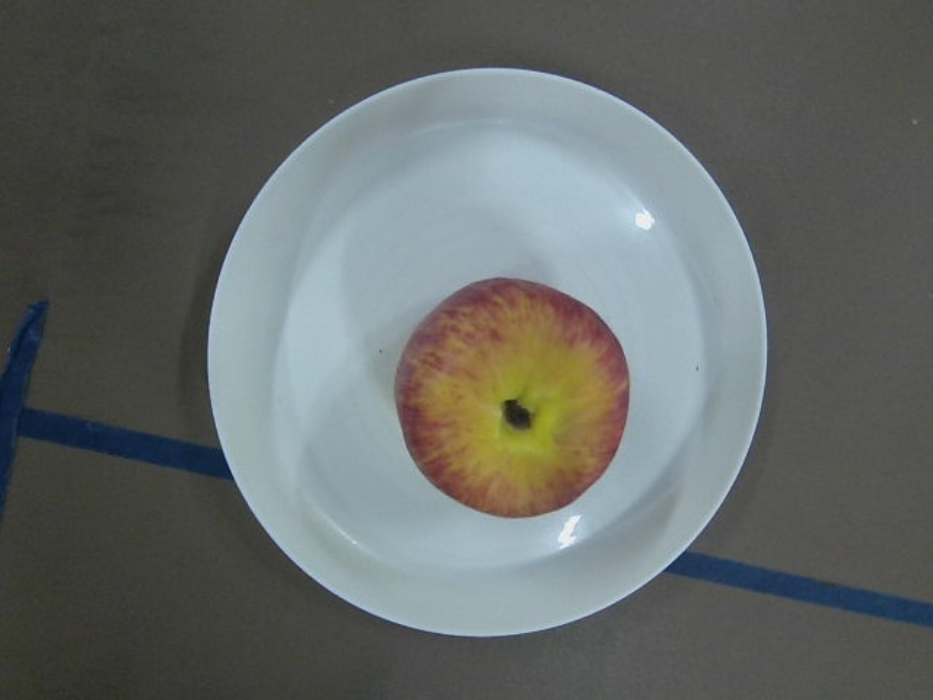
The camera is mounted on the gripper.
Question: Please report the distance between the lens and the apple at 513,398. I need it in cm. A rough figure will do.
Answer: 18

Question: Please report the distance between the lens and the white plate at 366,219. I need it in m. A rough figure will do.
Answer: 0.22

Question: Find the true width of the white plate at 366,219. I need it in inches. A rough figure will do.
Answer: 7

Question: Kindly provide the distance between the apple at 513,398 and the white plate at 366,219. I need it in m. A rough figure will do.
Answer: 0.08

